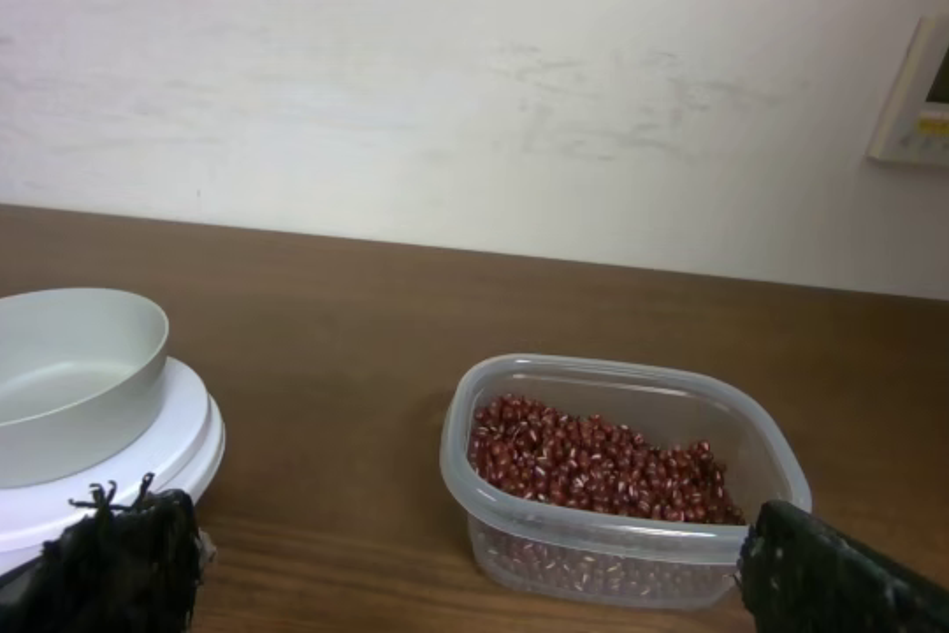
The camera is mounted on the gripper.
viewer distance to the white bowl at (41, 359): 0.316 m.
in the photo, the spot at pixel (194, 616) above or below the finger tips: Below.
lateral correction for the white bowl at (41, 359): Left.
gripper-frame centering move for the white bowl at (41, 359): 0.247 m left, 0.082 m down.
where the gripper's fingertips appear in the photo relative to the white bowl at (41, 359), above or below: Below.
